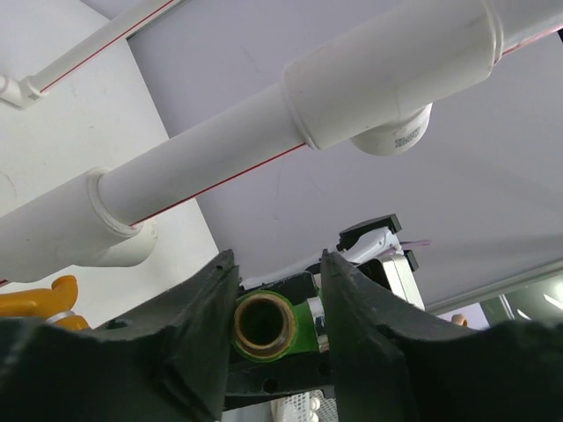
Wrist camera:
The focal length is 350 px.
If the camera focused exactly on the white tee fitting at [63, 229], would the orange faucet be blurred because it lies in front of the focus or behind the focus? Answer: behind the focus
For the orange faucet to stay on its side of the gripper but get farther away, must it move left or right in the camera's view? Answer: left
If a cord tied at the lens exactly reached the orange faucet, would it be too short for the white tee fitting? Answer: no
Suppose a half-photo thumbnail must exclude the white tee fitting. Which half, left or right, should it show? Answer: right
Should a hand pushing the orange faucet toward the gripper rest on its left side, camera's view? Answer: yes
